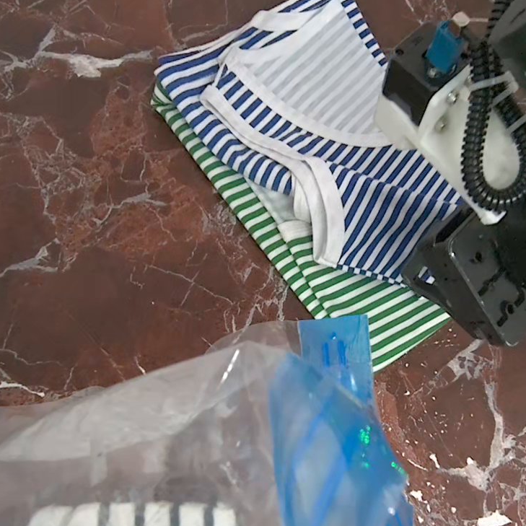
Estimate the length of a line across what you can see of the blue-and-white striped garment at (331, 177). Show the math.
Real size ≈ 23.5 cm
Edge pixels: (247, 25), (388, 279)
Size in pixels = √((388 − 247)² + (279 − 25)²) = 291 px
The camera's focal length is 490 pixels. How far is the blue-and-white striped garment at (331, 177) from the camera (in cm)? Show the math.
Distance = focal length × real size / size in pixels = 490 × 23.5 / 291 = 39.6 cm
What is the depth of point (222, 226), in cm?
37.0
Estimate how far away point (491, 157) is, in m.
0.228
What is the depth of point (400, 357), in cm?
37.6
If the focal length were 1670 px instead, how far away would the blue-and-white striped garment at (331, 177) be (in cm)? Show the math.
Distance = focal length × real size / size in pixels = 1670 × 23.5 / 291 = 134.9 cm
